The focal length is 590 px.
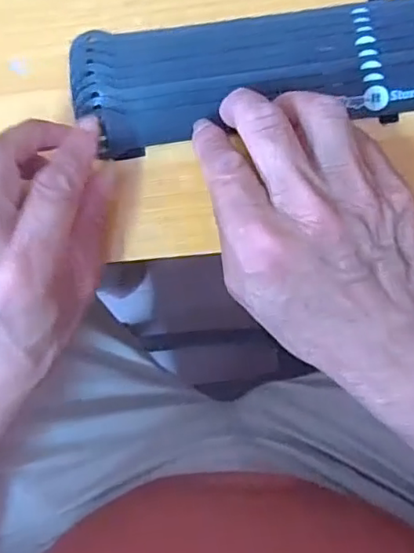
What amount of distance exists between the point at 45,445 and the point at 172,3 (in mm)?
282

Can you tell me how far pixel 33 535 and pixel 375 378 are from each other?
0.775ft

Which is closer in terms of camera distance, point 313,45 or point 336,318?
point 336,318

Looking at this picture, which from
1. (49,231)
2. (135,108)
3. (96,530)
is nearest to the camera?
(49,231)

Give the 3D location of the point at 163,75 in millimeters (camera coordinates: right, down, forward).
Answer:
(-24, -110, 309)

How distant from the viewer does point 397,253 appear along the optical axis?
0.865ft

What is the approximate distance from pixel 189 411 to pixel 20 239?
228 millimetres

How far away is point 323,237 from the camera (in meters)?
0.247

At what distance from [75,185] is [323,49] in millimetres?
153

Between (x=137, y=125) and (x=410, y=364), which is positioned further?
(x=137, y=125)

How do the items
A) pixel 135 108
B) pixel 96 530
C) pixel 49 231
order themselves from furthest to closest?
pixel 96 530, pixel 135 108, pixel 49 231

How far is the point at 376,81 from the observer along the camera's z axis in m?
0.309

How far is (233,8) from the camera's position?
1.018ft

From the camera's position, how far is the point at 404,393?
0.913 feet

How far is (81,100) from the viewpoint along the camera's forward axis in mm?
303

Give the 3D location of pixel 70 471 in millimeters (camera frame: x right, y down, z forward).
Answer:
(-88, 121, 392)

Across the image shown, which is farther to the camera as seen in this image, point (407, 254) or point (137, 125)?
point (137, 125)

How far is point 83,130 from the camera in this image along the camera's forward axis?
0.276 meters

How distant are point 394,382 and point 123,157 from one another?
170mm

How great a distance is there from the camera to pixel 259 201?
0.843ft

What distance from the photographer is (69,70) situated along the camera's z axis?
11.97 inches

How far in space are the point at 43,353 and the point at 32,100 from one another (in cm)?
13.9

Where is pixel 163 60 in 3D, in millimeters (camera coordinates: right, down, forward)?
(-24, -119, 309)
